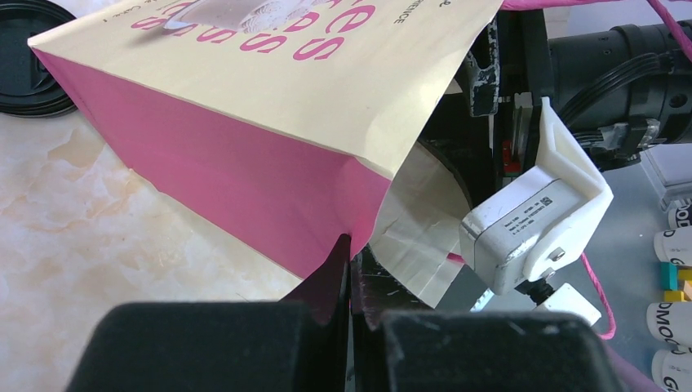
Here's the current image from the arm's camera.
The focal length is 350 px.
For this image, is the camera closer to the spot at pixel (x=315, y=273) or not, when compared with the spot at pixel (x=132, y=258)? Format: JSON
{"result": true}
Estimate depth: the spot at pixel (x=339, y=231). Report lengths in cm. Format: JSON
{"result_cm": 13.3}
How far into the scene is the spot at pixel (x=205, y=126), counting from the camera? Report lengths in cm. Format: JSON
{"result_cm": 14.0}
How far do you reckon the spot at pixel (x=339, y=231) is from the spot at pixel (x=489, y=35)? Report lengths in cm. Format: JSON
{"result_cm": 9.8}
